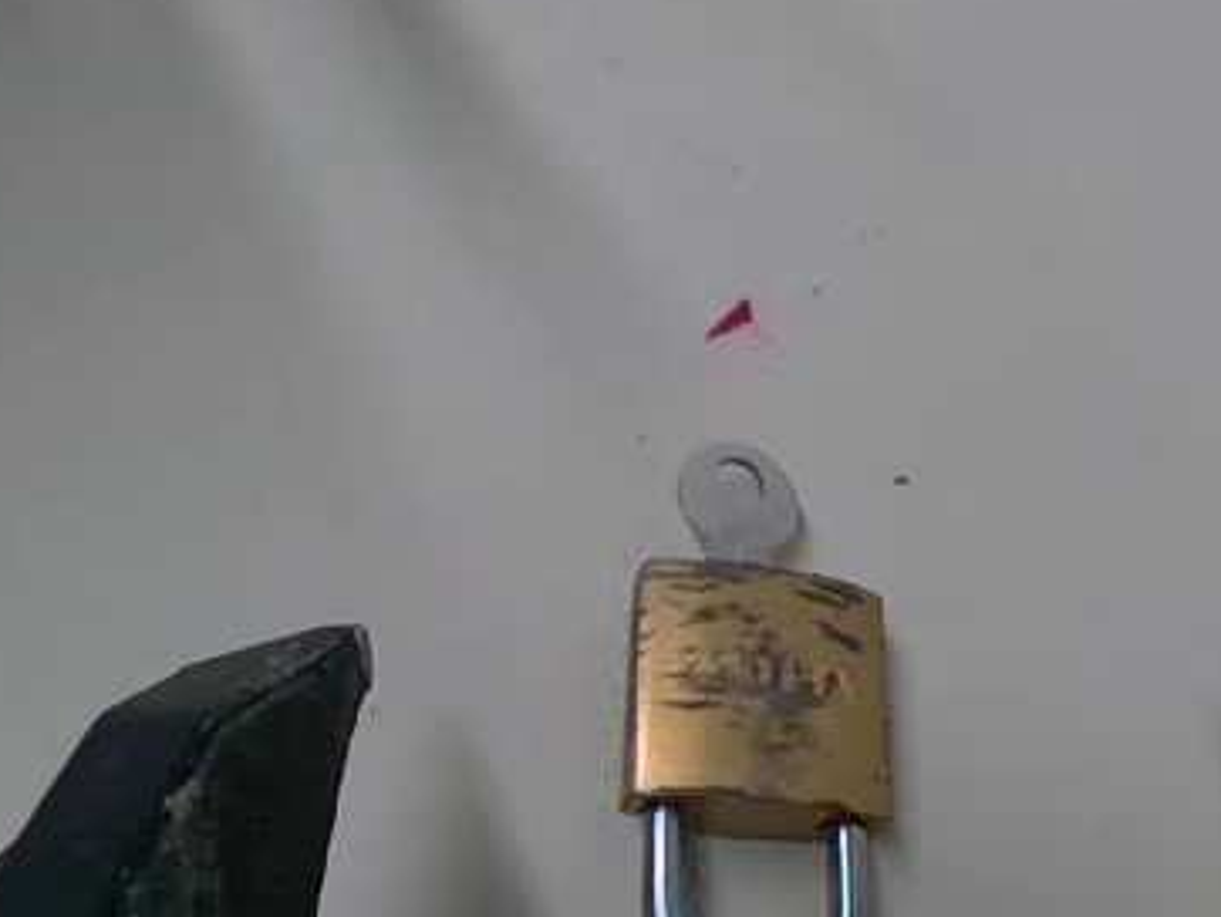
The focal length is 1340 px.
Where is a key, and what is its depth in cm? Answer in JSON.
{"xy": [733, 497], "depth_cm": 14.7}
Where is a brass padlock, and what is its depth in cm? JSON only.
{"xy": [760, 696], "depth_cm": 12.7}
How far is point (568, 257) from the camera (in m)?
0.165
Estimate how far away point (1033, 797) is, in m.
0.131
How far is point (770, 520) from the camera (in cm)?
14.5
